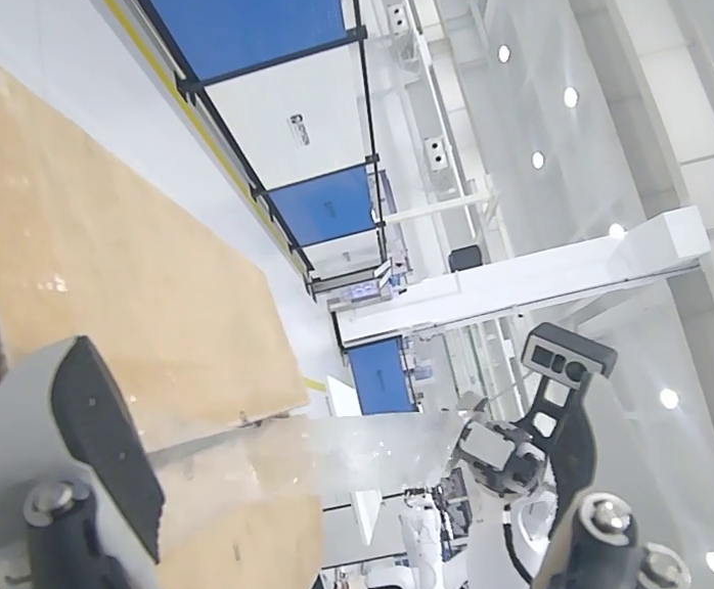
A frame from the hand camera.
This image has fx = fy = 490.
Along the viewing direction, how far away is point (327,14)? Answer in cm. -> Roughly 290.5 centimetres from the viewpoint.
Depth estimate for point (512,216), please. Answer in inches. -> Around 319.1 inches.
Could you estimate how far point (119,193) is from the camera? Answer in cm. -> The camera is 19.1 centimetres from point (119,193).
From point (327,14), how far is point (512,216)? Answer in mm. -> 5848 millimetres
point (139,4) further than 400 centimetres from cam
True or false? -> false
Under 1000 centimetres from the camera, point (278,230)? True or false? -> true
